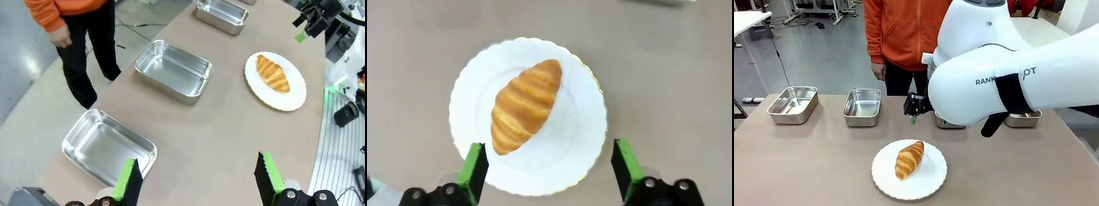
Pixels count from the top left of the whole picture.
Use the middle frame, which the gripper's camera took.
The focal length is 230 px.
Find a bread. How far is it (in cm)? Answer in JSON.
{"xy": [525, 106], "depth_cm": 26.5}
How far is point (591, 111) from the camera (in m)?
0.289
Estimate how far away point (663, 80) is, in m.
0.281
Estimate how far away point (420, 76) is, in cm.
33.9
